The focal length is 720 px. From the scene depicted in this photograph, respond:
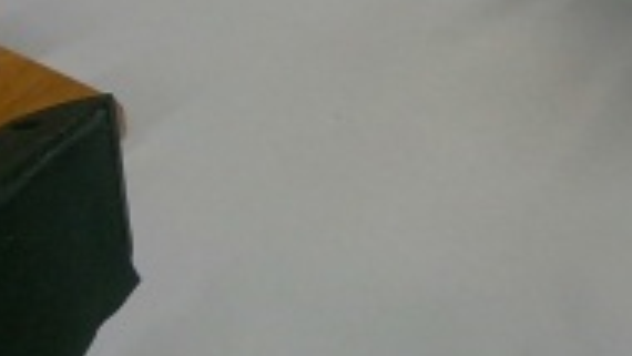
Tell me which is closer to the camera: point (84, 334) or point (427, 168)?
point (84, 334)

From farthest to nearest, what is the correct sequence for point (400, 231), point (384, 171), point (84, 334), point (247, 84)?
point (247, 84), point (384, 171), point (400, 231), point (84, 334)

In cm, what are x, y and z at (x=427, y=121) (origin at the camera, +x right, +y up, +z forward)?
(4.3, 2.2, 27.3)

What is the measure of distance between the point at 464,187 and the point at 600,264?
51 mm

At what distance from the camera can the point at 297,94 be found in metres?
0.28

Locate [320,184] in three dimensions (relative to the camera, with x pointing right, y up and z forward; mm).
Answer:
(2, -2, 244)

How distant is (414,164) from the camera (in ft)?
0.83

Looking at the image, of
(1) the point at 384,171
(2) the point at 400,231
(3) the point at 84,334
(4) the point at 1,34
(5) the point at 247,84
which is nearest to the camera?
(3) the point at 84,334

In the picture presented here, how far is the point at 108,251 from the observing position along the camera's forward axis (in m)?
0.08

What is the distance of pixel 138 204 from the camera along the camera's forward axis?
0.23 metres

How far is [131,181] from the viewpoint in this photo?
0.802 feet

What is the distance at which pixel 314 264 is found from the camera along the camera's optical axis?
21.8 centimetres

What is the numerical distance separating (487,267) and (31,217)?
16.8 centimetres

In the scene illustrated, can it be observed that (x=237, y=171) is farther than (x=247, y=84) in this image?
No

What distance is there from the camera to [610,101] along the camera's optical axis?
0.945 ft

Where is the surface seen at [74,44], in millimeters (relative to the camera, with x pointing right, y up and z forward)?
(-97, 55, 306)

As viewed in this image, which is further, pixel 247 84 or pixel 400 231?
pixel 247 84

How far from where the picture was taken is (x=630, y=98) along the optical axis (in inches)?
11.41

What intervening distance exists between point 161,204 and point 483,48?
162 mm

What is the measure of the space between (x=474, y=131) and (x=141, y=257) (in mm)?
127

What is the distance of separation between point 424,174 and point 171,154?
3.40 inches

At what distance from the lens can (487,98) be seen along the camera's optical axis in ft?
0.94
